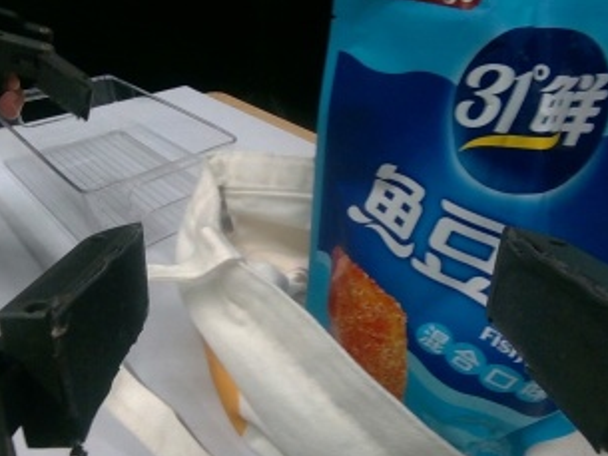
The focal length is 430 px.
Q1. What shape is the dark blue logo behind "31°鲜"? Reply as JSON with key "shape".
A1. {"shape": "circle"}

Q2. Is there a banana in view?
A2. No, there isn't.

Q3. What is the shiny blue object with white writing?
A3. A snack packet

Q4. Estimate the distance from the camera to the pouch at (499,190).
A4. 7.2 in from the camera.

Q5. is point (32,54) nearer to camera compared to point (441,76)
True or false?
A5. false

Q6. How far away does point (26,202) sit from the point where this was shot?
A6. Depth: 17.0 in.

